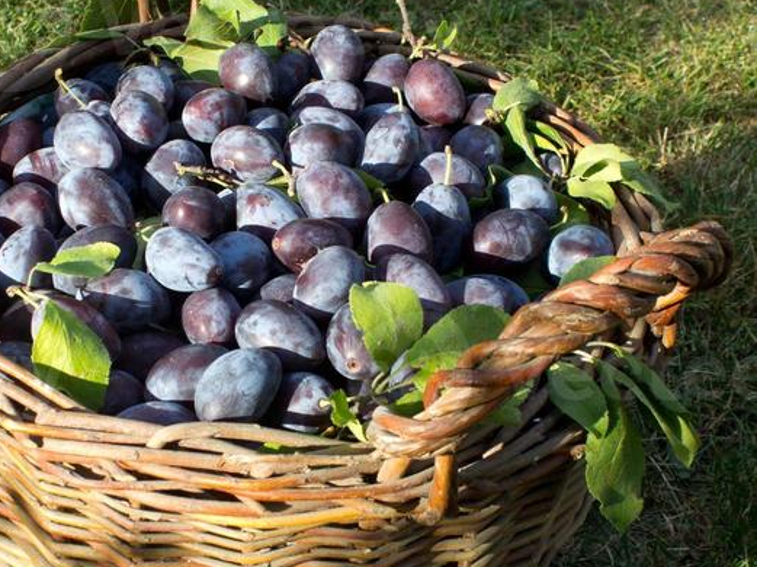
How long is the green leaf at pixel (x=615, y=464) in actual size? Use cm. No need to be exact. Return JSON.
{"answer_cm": 7}
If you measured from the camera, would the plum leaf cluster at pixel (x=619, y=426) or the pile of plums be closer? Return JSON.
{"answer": "plum leaf cluster"}
